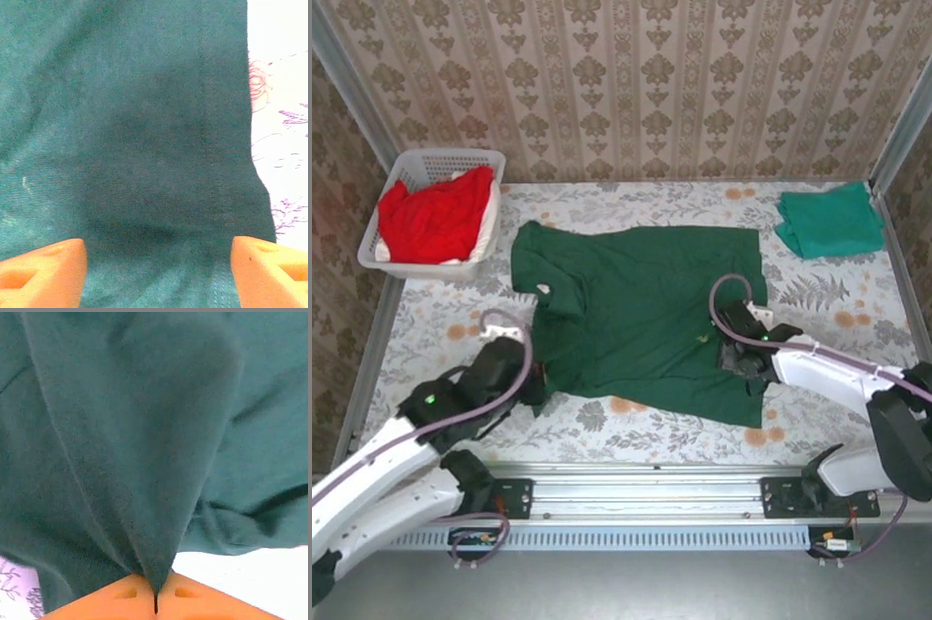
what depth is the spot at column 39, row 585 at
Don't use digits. Two hundred thirteen millimetres
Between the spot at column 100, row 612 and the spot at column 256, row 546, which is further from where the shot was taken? The spot at column 256, row 546
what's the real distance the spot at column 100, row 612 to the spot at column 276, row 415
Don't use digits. Two hundred twenty-six millimetres
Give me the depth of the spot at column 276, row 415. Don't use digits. Two hundred sixty-seven millimetres
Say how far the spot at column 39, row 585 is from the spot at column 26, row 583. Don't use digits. Seven millimetres
